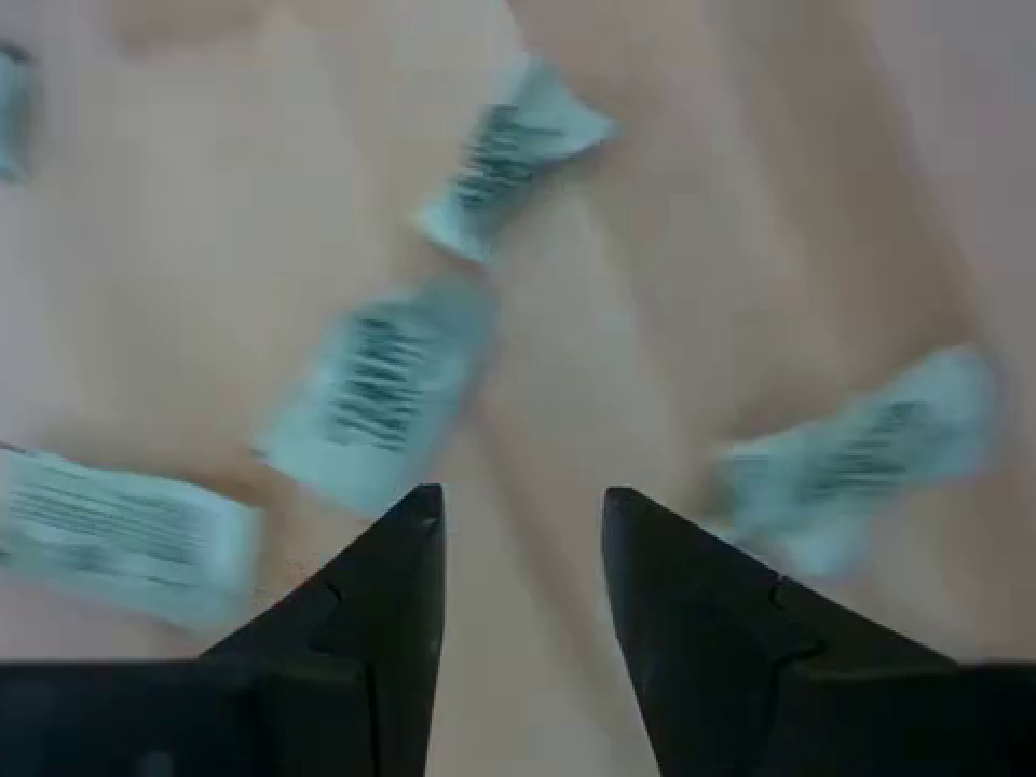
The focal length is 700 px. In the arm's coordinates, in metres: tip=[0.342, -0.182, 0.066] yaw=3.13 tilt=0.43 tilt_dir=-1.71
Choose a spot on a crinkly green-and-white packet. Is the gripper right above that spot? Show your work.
Crinkly green-and-white packet: pixel (540, 128)
Where the gripper would land: (494, 494)
Gap right in the picture: about 0.009 m
Gap up in the picture: about 0.082 m
Picture right, in the arm's axes = (cos(yaw), sin(yaw)) = (cos(3.13), sin(3.13)) = (-1.000, 0.012)
Picture up, in the arm's axes = (-sin(yaw), cos(yaw)) = (-0.012, -1.000)
Move = gap right * picture right + gap up * picture up = 0.009 * (-1.000, 0.012) + 0.082 * (-0.012, -1.000) = (-0.010, -0.082) m
New position = tip + move = (0.342, -0.182) + (-0.010, -0.082) = (0.332, -0.264) m
Distance to move = sqrt((-0.010)^2 + (-0.082)^2) = 0.083 m
Lined up (within 0.02 m)? 0.083 >= 0.02, so no
